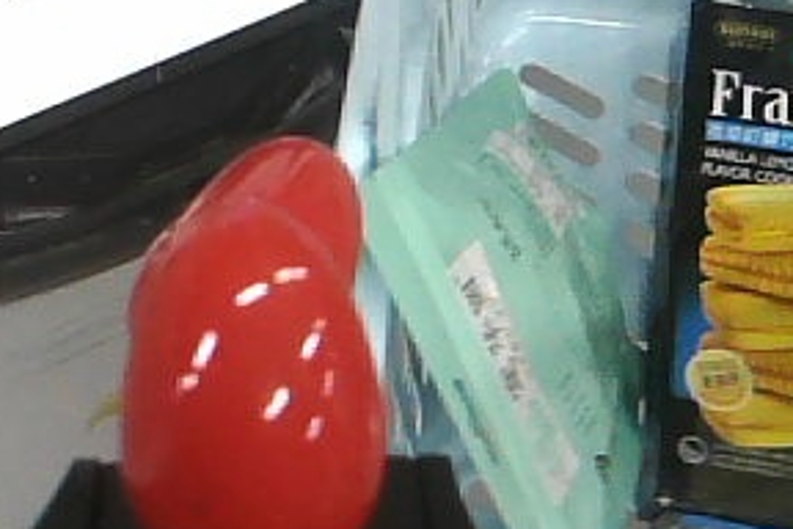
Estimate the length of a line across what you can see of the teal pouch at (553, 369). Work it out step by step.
Actual size ≈ 12.1 cm
Edge pixels: (432, 128), (627, 517)
Apparent size = sqrt((627 - 432)^2 + (517 - 128)^2) = 435 px
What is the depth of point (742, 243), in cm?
40.3
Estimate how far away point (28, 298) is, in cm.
116.3
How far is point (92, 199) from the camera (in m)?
1.016
